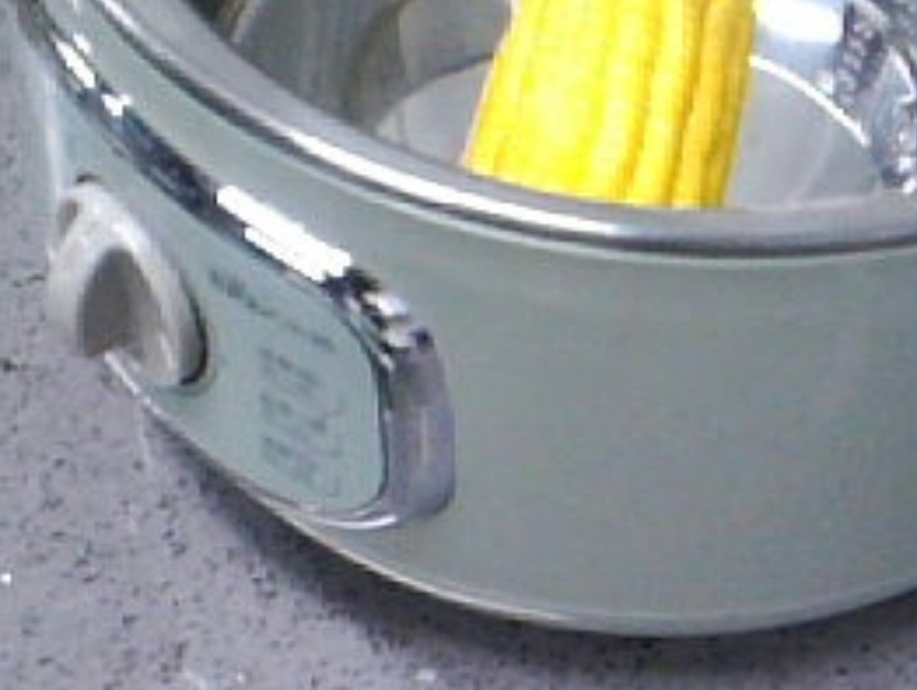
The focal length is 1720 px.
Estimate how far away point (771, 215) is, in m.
0.25
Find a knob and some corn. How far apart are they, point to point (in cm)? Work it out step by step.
Knob: pixel (120, 295), depth ≈ 30.1 cm
Corn: pixel (624, 57), depth ≈ 32.1 cm
Difference in the image plane ≈ 10.1 cm
Depth difference = 32.1 - 30.1 = 2.0 cm
Straight-line distance = sqrt(difference in the image plane^2 + depth difference^2) = sqrt(10.1^2 + 2.0^2) = 10.3 cm
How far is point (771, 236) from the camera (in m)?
0.24
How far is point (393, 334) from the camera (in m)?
0.27
